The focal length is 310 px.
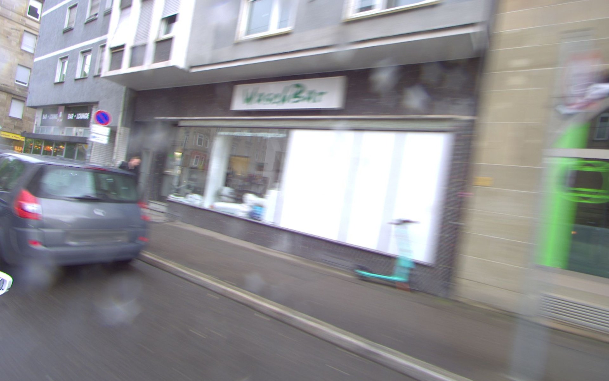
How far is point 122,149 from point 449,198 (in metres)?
12.1

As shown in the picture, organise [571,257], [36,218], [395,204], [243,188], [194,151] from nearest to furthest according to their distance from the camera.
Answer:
[36,218], [571,257], [395,204], [243,188], [194,151]

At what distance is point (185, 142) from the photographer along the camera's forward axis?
35.7 ft

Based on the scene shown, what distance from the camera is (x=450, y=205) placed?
5.54m

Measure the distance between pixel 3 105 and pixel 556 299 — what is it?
4203 cm

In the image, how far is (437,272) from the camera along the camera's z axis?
5.56 metres

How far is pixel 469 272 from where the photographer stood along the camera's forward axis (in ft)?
17.3

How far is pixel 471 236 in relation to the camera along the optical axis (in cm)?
534

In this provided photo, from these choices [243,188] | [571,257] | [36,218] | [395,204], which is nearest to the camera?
[36,218]

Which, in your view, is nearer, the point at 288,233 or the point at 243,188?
the point at 288,233

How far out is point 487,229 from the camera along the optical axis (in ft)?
17.1

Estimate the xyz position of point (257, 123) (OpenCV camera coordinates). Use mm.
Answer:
(-1287, -1950, 8353)

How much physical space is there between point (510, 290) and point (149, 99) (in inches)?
497

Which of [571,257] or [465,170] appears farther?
[465,170]

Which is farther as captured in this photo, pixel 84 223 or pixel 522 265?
pixel 522 265

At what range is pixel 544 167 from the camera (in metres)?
4.87

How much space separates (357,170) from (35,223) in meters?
5.25

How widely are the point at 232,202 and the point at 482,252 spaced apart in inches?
277

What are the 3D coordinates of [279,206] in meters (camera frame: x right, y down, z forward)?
(-0.63, 0.18, 7.62)

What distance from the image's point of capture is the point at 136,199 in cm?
483

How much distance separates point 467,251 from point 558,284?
1.26 metres

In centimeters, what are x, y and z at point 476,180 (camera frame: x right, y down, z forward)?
(294, -31, 540)

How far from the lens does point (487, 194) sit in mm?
5268
